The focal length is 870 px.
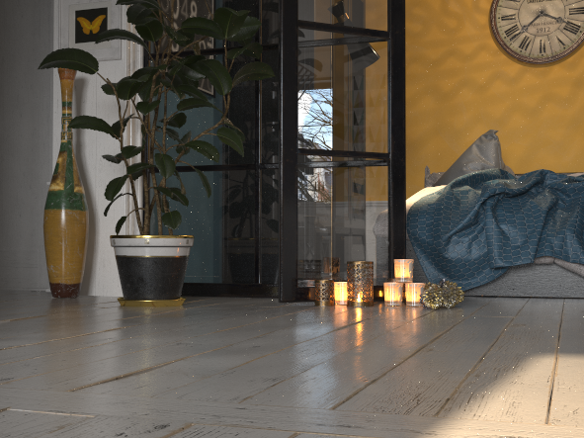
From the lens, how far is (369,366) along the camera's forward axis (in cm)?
185

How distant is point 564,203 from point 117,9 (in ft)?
7.98

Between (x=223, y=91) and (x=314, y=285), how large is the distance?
0.96 meters

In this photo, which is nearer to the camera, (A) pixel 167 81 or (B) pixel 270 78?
(A) pixel 167 81

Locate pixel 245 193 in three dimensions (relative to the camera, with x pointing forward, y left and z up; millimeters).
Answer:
(4265, 228, 125)

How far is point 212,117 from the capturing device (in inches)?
171

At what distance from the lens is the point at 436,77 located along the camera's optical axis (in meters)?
6.67

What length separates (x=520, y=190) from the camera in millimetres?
4378

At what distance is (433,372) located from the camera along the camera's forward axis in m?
1.78

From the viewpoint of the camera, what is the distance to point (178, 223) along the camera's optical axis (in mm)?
3621

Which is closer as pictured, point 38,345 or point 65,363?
point 65,363

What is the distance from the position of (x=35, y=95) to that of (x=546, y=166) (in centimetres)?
364

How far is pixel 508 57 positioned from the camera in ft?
21.4

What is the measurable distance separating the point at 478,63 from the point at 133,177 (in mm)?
3564

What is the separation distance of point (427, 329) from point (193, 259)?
192 centimetres

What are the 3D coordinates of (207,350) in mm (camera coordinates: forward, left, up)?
(2114, 207, -319)

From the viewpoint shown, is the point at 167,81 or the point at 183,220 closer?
the point at 167,81

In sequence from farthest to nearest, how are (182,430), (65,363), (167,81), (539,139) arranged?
1. (539,139)
2. (167,81)
3. (65,363)
4. (182,430)

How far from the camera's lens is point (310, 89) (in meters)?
3.81

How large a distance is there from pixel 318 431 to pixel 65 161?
3.18 m

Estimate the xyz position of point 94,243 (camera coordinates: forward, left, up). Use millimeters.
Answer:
(4340, 991, -124)

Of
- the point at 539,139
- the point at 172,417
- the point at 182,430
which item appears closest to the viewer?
the point at 182,430

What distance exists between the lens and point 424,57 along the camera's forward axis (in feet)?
22.0
